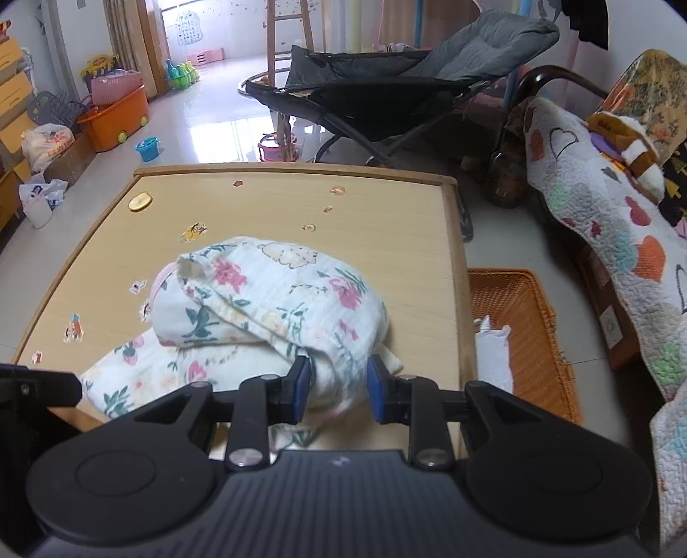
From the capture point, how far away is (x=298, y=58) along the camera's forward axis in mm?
949

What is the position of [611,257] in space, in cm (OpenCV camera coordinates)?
(66.4, -7.4, 56.7)

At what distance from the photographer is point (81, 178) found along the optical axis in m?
1.439

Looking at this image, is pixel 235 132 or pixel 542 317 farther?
pixel 235 132

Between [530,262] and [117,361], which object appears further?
[530,262]

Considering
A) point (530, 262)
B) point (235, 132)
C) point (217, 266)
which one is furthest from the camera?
point (235, 132)

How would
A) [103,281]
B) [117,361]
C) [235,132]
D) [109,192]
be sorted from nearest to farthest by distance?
[117,361], [103,281], [109,192], [235,132]

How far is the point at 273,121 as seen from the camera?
1641 millimetres

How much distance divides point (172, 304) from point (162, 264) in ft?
0.575

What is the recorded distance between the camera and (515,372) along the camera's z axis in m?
0.678

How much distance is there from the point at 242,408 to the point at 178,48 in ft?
15.761

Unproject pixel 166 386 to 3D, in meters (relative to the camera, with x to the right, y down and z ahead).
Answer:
(-0.132, 0.075, 0.209)

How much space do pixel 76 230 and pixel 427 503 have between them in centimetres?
170.3

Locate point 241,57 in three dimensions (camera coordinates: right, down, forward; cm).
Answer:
(-124.6, -292.3, 313.8)

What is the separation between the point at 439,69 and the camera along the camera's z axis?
0.876m

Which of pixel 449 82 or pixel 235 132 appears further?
pixel 235 132

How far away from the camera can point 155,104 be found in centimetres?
217.8

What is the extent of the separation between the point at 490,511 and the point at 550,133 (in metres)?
1.101

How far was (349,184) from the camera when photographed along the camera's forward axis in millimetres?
392

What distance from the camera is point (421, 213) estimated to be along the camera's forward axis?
0.357 metres

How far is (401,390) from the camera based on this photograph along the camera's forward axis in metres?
0.093

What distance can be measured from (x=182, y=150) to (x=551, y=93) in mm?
2072
